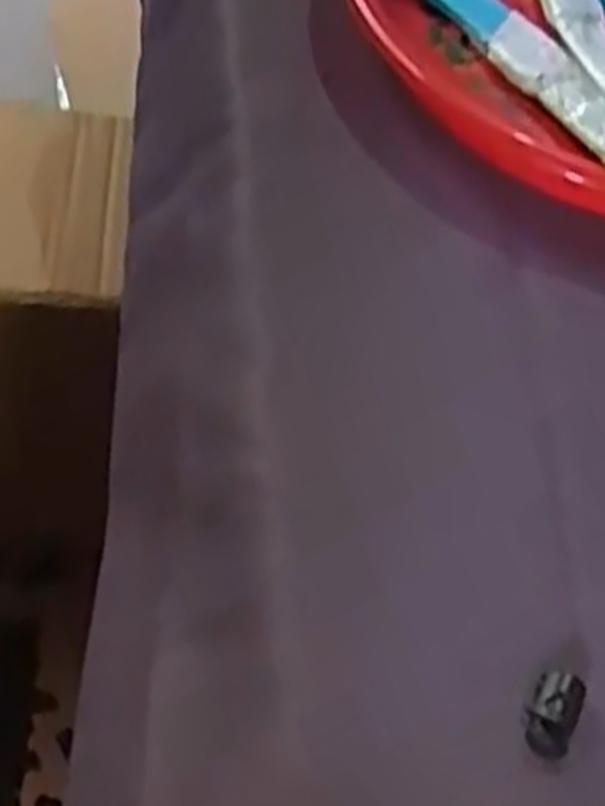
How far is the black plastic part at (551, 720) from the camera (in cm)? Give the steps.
Edge pixels: (570, 671), (538, 755)
Real span ≈ 2.3 cm
Apparent span = √((570 − 538)² + (755 − 671)²) = 90 px
Focal length ≈ 1240 px
Distance from the camera = focal length × real span / apparent span = 1240 × 2.3 / 90 = 31.7 cm
